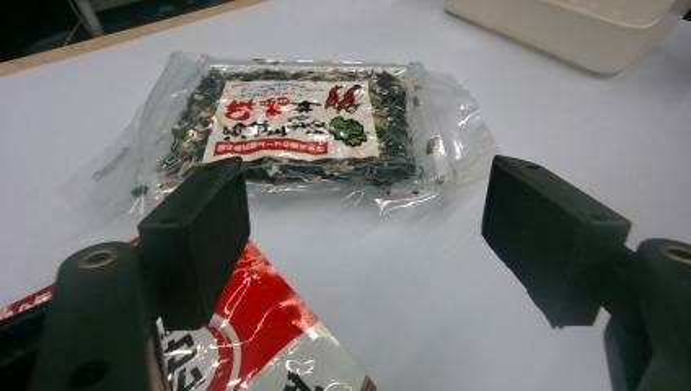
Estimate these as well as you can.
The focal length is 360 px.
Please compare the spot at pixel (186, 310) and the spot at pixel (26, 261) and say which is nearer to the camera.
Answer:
The spot at pixel (186, 310), I think.
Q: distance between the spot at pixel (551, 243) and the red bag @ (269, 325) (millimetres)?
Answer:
Approximately 140 mm.
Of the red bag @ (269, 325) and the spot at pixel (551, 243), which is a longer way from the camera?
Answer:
Probably the red bag @ (269, 325).
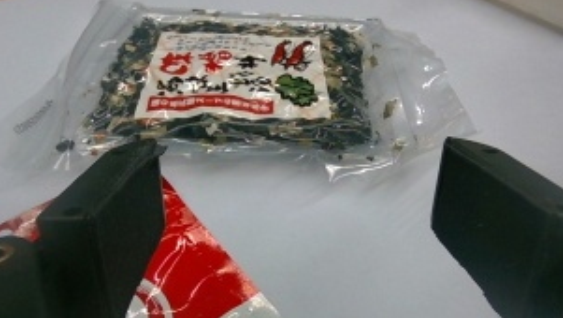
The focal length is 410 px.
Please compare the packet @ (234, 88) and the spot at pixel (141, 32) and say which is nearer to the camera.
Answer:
The packet @ (234, 88), I think.
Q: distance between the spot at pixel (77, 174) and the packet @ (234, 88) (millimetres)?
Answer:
Approximately 107 mm.
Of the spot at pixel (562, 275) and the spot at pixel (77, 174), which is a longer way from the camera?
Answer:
Probably the spot at pixel (77, 174).
